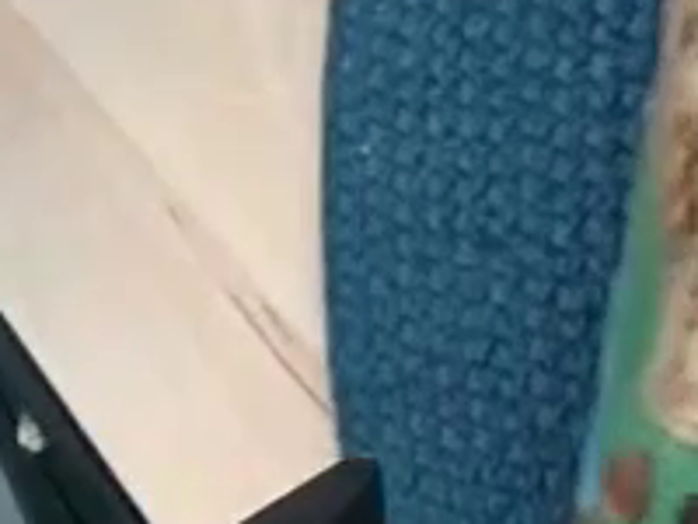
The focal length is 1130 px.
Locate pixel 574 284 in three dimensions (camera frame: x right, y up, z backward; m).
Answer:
(0.027, -0.003, -0.134)

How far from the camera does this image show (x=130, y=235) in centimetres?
20.6

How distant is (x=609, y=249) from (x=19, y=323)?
0.14 m

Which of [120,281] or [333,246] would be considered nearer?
[333,246]

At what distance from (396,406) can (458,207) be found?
0.03m

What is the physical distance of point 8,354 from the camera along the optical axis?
0.24 metres

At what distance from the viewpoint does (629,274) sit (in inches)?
4.13

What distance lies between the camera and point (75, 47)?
0.22 metres

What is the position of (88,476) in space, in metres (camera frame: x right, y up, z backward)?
(-0.046, -0.039, -0.217)

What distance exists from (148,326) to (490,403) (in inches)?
3.08

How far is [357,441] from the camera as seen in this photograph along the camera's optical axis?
6.32 inches

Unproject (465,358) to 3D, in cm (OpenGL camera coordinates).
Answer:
(1.6, -1.2, -14.6)

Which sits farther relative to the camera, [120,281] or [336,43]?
[120,281]

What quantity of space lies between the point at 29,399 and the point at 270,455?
0.07m

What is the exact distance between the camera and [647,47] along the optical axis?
12.6 cm

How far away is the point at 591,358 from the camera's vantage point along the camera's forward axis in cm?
13.1

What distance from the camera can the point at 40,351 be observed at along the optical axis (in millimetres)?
227

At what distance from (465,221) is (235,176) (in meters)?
0.05

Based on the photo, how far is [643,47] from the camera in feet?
0.41

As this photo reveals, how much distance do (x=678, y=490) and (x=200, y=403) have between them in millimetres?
110
